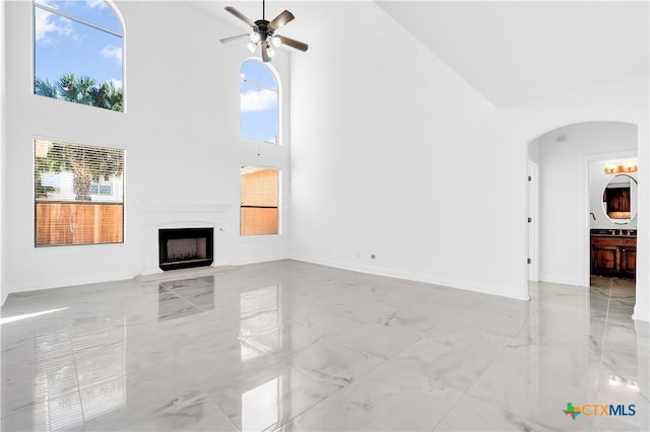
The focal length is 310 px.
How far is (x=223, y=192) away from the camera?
7.03 metres

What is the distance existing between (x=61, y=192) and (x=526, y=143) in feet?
23.7

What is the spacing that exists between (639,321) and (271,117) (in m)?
7.65

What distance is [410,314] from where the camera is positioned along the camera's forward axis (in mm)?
3682

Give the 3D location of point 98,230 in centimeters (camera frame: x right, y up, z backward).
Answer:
(-399, -26, -548)

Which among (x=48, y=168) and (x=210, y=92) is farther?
(x=210, y=92)

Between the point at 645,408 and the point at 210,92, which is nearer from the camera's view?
the point at 645,408

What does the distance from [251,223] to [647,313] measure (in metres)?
6.86

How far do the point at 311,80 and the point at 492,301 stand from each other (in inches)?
243

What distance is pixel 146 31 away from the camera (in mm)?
5938

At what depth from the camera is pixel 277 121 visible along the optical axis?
8.11 metres

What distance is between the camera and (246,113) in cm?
756

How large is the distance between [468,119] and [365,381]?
14.1ft

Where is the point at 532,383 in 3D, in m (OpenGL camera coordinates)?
(1.46, -1.18, -2.20)

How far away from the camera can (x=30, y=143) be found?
15.7ft

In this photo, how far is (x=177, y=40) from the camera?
6320 mm

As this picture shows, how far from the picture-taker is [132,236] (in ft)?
19.0

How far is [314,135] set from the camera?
751 centimetres

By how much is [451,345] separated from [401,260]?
301 centimetres

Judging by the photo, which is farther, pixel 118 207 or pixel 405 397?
pixel 118 207

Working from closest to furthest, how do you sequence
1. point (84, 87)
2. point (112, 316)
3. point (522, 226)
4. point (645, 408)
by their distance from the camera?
point (645, 408)
point (112, 316)
point (522, 226)
point (84, 87)

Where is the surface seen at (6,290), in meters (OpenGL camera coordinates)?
(-4.56, -1.07, -4.47)

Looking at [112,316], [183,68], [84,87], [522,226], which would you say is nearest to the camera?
[112,316]
